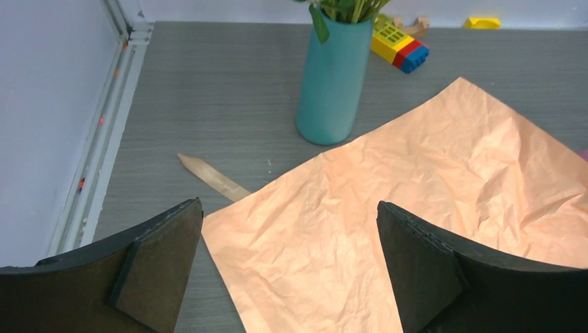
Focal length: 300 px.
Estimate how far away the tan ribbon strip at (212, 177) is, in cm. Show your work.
Actual size ≈ 12.9 cm
Opposite edges: (177, 153), (243, 198)
Size in pixels = √((243 - 177)² + (198 - 153)²) = 80 px
Depth = focal length · actual size / size in pixels = 300 · 12.9 / 80 = 48.4 cm
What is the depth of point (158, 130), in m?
0.50
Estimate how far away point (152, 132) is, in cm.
49.9
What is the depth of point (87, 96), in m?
0.51
